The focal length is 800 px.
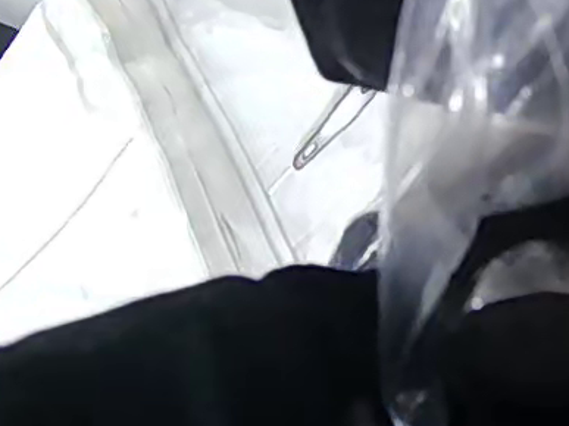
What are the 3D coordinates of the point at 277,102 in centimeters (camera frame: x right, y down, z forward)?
(-0.3, -10.6, 77.5)

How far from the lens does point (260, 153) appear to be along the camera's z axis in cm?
77.0

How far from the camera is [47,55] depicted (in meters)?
1.025

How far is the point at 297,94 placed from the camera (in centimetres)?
75.8

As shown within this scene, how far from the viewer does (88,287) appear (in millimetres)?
863

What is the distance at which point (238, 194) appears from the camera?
30.29 inches

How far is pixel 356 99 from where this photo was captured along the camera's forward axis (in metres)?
0.706

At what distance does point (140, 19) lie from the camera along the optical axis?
95.0 cm

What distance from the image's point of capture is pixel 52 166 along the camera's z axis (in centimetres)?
96.7

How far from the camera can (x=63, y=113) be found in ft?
3.209
